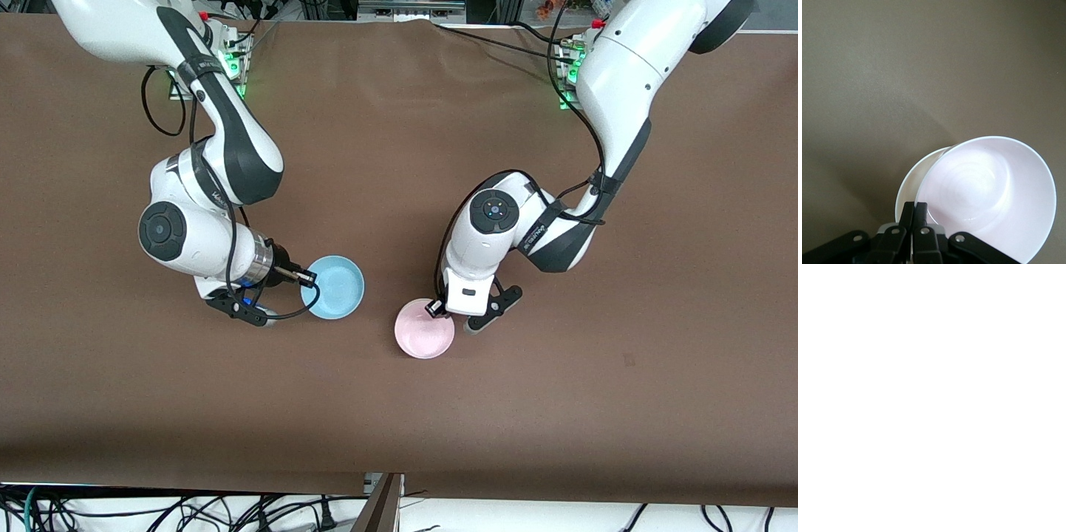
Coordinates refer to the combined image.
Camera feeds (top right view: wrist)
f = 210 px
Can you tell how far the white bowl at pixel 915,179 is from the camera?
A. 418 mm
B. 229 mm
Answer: B. 229 mm
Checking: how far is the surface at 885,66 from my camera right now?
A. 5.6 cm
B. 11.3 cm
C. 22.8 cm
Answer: C. 22.8 cm
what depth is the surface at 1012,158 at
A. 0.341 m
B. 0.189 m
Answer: B. 0.189 m
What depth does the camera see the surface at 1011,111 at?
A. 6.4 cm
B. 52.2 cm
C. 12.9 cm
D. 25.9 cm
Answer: D. 25.9 cm
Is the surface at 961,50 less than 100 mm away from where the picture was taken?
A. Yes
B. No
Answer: B. No
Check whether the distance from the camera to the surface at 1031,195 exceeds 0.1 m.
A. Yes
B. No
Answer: A. Yes
